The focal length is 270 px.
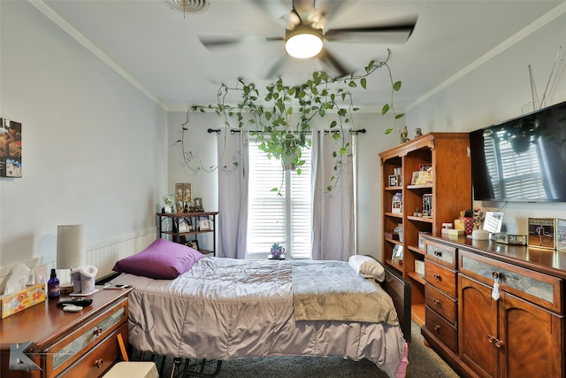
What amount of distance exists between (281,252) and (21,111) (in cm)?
289

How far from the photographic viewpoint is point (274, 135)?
3318 mm

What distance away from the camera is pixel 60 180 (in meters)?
2.01

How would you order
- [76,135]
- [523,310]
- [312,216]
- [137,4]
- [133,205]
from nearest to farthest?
[523,310]
[137,4]
[76,135]
[133,205]
[312,216]

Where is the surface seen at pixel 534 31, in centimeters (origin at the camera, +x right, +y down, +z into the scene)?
(187, -117, 203)

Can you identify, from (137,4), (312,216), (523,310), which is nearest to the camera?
(523,310)

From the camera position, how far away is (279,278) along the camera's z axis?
2363mm

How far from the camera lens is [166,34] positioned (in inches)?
84.4

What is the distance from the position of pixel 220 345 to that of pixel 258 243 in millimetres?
2133

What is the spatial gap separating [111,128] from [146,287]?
5.11 feet

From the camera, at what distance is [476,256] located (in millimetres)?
1864

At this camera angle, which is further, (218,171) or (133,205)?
(218,171)

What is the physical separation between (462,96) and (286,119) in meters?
2.06

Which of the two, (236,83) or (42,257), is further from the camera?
(236,83)

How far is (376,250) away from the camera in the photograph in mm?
4020

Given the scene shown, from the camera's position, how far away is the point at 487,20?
6.52 feet

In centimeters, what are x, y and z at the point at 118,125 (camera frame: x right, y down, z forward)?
(-165, -64, 274)

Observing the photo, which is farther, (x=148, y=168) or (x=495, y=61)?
(x=148, y=168)

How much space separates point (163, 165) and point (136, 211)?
92cm

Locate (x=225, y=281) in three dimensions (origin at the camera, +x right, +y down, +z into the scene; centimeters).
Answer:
(-49, 77, 230)

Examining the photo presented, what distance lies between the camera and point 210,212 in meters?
3.59

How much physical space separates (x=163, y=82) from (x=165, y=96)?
476 millimetres

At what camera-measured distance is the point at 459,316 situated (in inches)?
79.9
